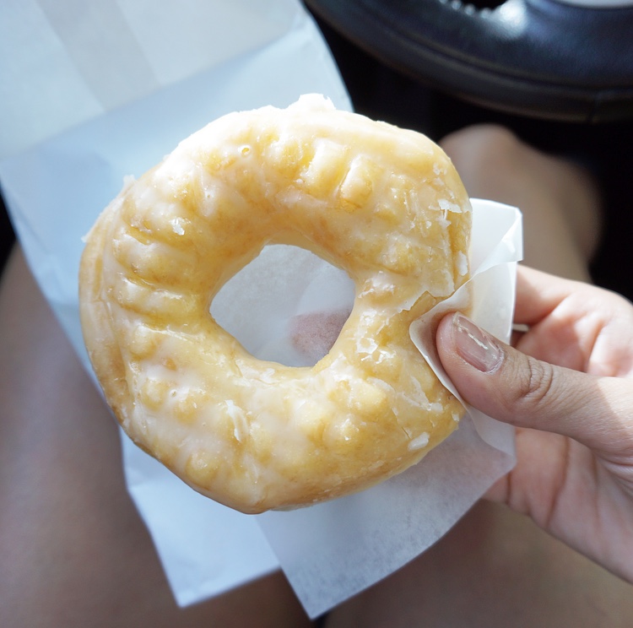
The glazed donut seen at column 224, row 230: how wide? The real width of the glazed donut seen at column 224, row 230 is roughly 0.10 metres.
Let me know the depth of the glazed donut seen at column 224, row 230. Measured from the camera, the glazed donut seen at column 224, row 230 is 0.23 metres away.
